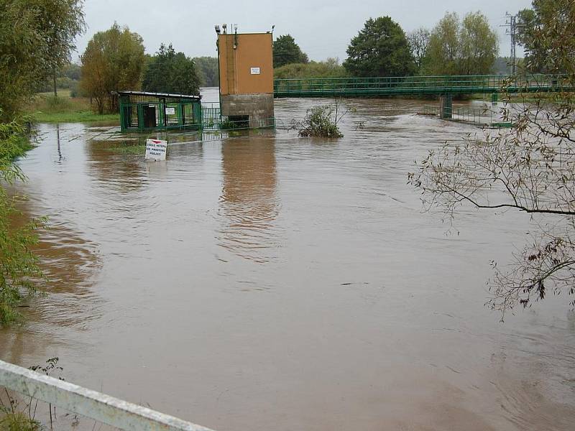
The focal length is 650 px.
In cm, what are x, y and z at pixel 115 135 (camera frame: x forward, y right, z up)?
(3853, -1024, 477)

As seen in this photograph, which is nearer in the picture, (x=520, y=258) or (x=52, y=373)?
(x=52, y=373)

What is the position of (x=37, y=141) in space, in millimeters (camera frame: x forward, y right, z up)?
(34125, -13195, 3881)

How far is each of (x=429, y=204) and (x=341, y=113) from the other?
45.3 meters

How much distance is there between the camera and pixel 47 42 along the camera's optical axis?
30.5m

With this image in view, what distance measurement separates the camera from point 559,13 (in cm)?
710

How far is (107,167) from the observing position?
2458 centimetres

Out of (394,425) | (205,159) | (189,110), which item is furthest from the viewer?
(189,110)

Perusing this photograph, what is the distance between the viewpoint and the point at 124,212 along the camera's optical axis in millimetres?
15805

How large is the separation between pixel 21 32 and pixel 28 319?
15269mm

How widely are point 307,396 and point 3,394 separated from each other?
9.93 feet

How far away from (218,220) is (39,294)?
224 inches

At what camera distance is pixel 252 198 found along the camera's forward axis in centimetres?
1775

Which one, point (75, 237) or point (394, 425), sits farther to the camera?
point (75, 237)

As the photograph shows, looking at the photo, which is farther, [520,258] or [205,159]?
[205,159]

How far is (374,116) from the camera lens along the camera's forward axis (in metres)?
58.7

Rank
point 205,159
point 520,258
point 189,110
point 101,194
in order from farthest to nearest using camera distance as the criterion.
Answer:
point 189,110
point 205,159
point 101,194
point 520,258

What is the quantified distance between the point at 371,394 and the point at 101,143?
2983cm

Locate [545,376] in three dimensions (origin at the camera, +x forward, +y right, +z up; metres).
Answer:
(7.49, 2.99, -1.87)

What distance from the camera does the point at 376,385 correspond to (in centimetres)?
716

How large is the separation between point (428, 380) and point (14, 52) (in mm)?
19798

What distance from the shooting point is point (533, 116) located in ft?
23.9

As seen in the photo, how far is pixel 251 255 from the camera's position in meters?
12.1
